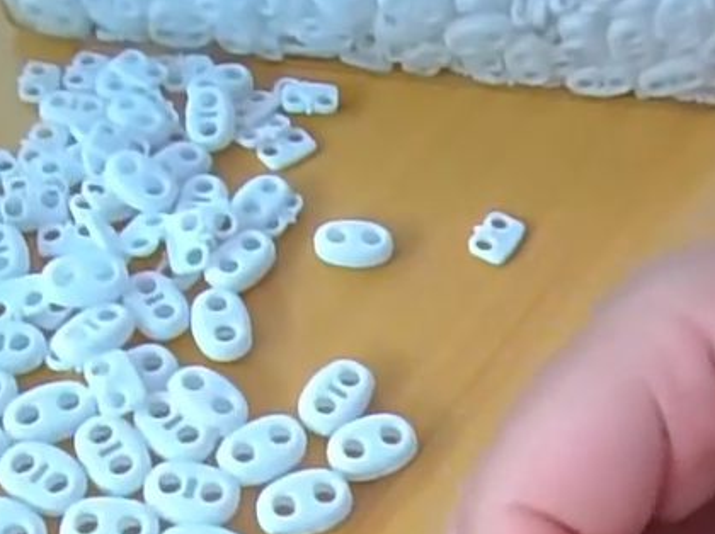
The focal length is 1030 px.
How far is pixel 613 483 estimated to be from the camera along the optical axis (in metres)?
0.13

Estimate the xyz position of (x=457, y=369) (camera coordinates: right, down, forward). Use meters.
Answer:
(0.026, 0.027, 0.276)

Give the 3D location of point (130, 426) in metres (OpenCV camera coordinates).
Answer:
(-0.056, 0.039, 0.252)

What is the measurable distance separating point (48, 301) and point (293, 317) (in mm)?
66

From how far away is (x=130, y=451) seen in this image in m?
0.25

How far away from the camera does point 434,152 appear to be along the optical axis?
0.33m

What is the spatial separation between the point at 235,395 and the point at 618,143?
6.24 inches

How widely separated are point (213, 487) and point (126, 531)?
2.2 centimetres

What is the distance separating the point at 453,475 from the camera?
0.26 m

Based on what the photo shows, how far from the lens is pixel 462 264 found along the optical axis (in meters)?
0.30

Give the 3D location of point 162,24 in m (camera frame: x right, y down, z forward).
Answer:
(-0.065, -0.080, 0.340)

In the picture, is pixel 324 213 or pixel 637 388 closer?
pixel 637 388

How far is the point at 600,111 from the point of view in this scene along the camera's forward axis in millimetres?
345

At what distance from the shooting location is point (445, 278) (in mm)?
297

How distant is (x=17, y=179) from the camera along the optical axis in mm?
305

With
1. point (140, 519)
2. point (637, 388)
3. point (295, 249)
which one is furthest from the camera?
point (295, 249)

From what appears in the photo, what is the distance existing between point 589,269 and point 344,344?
0.253 feet

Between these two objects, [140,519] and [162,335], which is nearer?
[140,519]

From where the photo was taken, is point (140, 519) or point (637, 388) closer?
point (637, 388)

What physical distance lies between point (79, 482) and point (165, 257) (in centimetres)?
7.2

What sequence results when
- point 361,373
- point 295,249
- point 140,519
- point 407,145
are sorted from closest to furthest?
1. point 140,519
2. point 361,373
3. point 295,249
4. point 407,145

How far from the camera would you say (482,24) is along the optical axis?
1.059 ft

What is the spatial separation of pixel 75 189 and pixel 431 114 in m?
0.12
